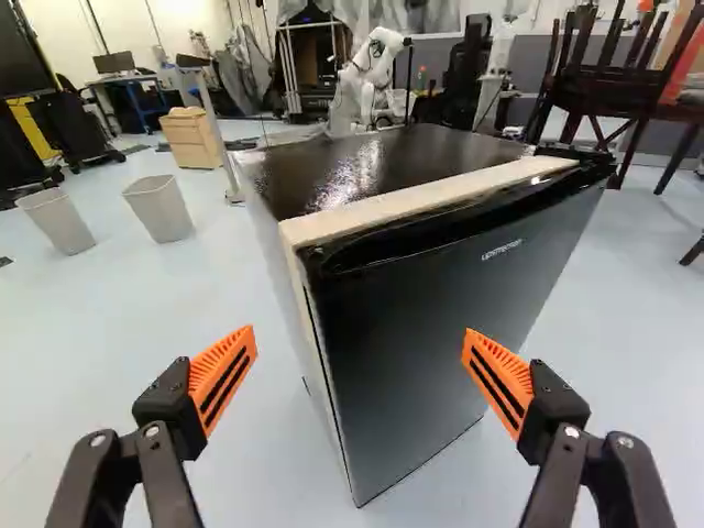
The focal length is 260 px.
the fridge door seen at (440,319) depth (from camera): 34.4 cm.
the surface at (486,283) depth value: 35.2 cm.
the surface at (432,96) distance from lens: 247.1 cm.
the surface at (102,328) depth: 119.6 cm.
